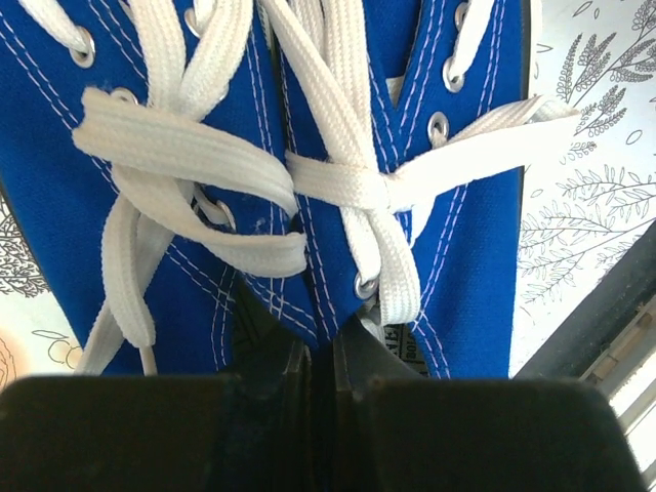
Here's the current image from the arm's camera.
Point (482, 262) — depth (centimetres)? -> approx. 12cm
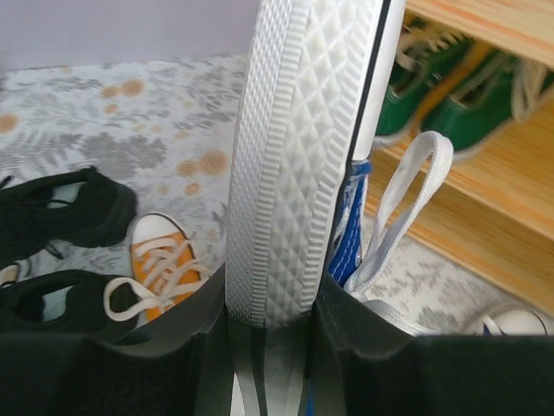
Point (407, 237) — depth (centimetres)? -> approx. 54cm
